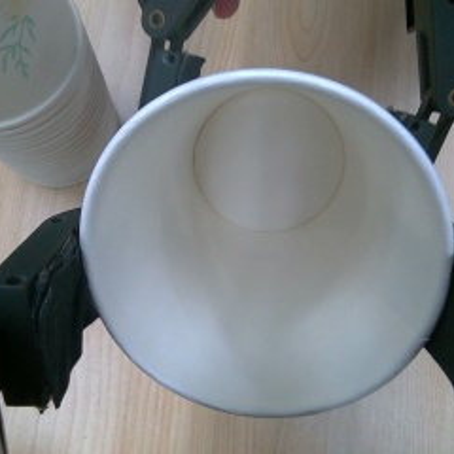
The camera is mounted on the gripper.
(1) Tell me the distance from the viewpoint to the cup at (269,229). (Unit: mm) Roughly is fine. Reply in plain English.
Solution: About 153 mm from the camera.
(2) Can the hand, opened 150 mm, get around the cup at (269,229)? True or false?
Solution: true
